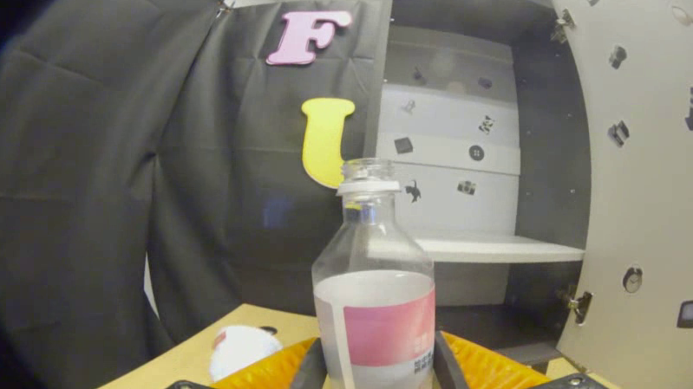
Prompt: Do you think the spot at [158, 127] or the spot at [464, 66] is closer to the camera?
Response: The spot at [464, 66] is the nearer one.

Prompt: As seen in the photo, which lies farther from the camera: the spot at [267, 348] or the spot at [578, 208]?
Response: The spot at [267, 348], it's more distant.

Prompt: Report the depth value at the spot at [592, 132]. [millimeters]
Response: Estimated at 309 millimeters.

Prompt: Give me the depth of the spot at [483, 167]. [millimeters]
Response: Maybe 626 millimeters.

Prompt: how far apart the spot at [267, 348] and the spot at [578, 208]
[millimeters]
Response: Roughly 653 millimeters in a straight line.

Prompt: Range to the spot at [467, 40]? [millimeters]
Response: The depth is 653 millimeters.

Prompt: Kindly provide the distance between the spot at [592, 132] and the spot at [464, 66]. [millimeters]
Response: Roughly 457 millimeters.

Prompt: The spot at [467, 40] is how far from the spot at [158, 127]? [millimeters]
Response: I get 1135 millimeters.

